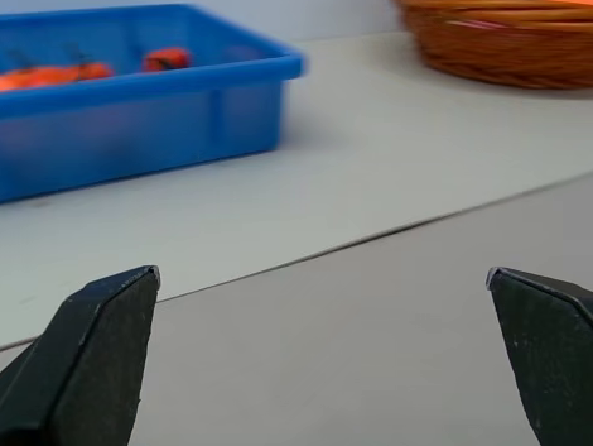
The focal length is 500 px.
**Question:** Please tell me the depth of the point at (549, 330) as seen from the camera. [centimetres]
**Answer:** 8.2 centimeters

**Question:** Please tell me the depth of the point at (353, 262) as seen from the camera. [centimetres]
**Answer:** 20.7 centimeters

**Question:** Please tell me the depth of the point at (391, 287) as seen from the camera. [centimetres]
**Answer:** 19.4 centimeters

